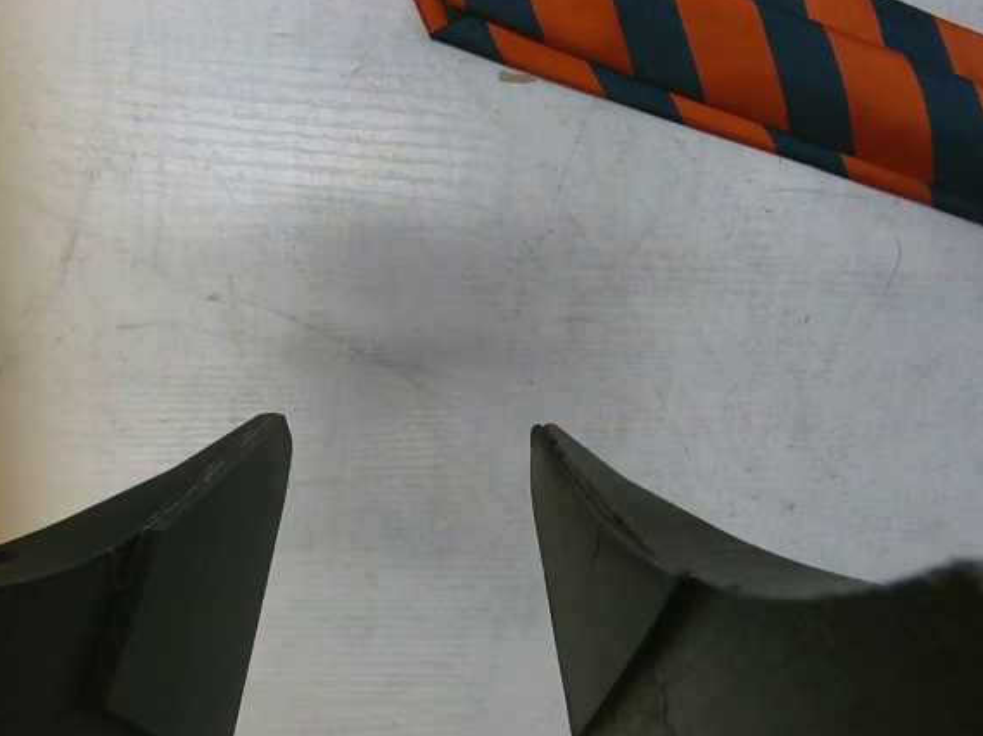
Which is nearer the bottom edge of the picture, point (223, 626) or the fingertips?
point (223, 626)
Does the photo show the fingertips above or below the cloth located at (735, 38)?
below
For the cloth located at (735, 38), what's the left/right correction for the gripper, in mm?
right: 102 millimeters
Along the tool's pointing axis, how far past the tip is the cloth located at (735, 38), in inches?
5.5 inches
